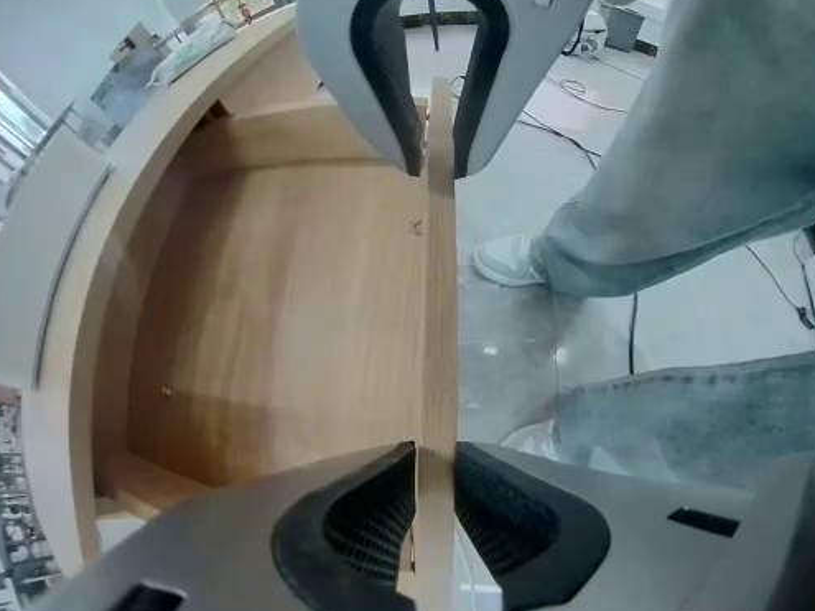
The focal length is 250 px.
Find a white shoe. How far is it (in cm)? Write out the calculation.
Pixel: (504, 259)
Edges: (501, 237), (513, 285)
Span in the image = √((513 − 501)² + (285 − 237)²) = 49 px
True span ≈ 10.5 cm
Depth = focal length × true span / span in the image = 250 × 10.5 / 49 = 53.6 cm
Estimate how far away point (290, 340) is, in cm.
14.8
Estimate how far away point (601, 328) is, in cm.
47.0
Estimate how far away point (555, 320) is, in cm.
48.8
